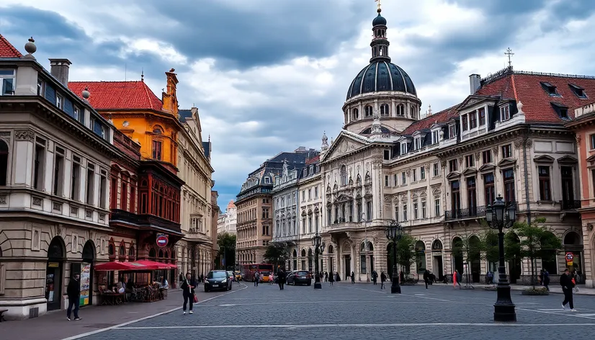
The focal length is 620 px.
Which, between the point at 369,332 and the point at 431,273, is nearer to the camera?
the point at 369,332

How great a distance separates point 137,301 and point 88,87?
24.7 metres

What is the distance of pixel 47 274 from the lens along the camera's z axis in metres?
27.2

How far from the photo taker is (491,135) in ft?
188

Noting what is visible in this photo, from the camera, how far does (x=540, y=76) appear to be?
60.6 meters

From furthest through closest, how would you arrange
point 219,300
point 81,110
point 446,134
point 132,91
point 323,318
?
point 446,134, point 132,91, point 219,300, point 81,110, point 323,318

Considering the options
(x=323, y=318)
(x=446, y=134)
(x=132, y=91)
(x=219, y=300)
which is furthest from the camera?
(x=446, y=134)

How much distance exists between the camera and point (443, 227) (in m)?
67.1

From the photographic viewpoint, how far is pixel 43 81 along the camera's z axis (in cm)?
2644

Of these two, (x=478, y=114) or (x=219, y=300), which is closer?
(x=219, y=300)

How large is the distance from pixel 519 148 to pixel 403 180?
24.5 metres

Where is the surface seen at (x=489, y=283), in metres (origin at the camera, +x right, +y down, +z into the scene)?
(17.64, 10.43, 56.56)

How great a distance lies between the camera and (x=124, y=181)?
131 ft

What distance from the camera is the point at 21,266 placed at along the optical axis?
24.2 m

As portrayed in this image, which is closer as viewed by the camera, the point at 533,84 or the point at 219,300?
the point at 219,300

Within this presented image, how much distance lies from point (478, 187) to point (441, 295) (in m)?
22.3

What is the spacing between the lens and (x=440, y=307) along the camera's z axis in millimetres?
28531

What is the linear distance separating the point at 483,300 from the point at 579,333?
17230 millimetres

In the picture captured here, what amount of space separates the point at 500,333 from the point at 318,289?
119 feet

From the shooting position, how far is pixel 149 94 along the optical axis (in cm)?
5494

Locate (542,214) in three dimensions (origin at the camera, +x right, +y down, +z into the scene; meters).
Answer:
(21.15, 3.82, 53.06)

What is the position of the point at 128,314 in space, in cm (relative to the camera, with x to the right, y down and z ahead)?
(-739, 632, 2692)

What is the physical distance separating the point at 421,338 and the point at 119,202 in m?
26.2
